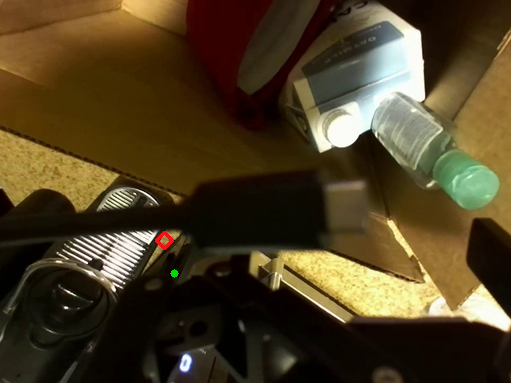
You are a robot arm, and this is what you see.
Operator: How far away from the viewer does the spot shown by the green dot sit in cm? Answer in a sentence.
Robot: Measured from the camera, the spot shown by the green dot is 51.3cm away.
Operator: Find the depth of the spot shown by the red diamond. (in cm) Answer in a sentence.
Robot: Relative to the camera, the spot shown by the red diamond sits at a depth of 65.0cm.
